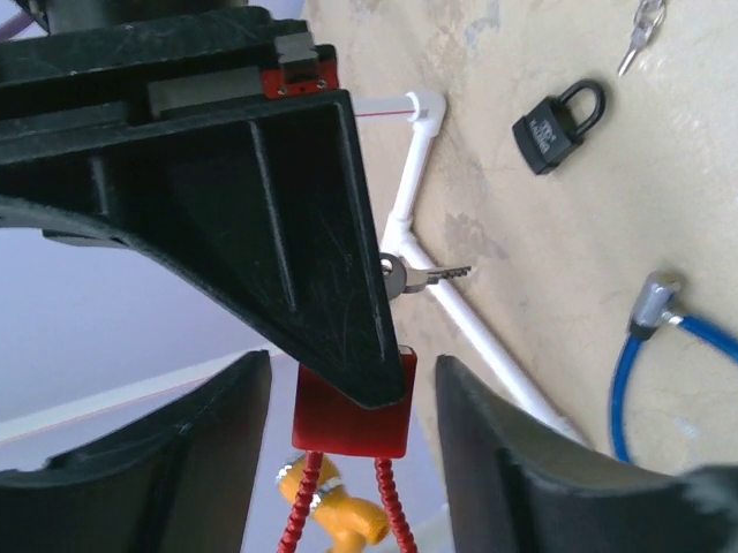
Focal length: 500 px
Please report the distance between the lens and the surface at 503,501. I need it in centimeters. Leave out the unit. 7.0
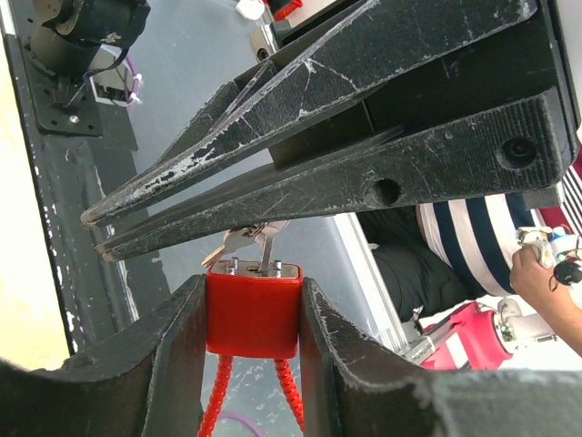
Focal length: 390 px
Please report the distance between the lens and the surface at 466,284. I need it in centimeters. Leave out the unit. 101.0
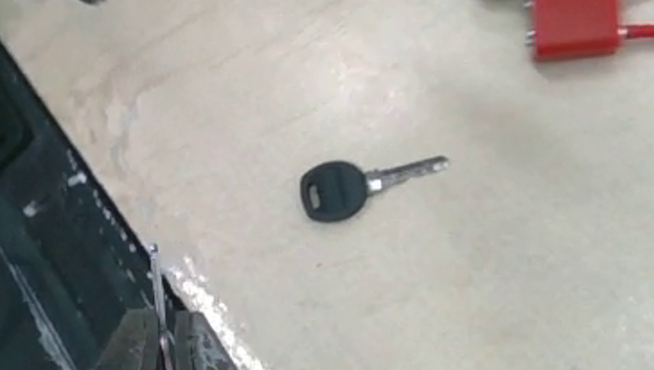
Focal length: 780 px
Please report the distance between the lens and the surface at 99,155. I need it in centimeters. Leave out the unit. 39.5
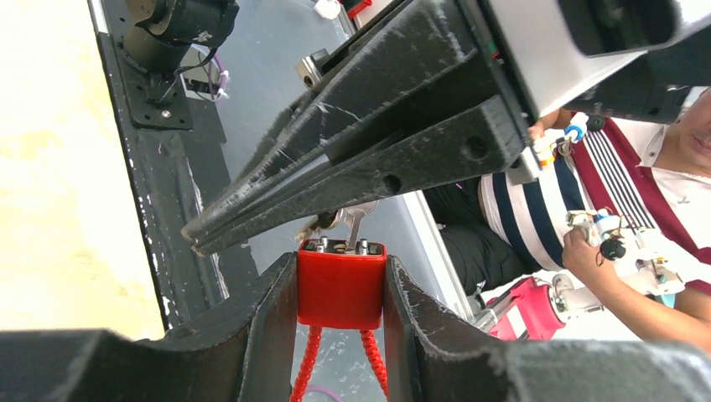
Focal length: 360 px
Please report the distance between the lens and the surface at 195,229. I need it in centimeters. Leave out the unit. 13.6
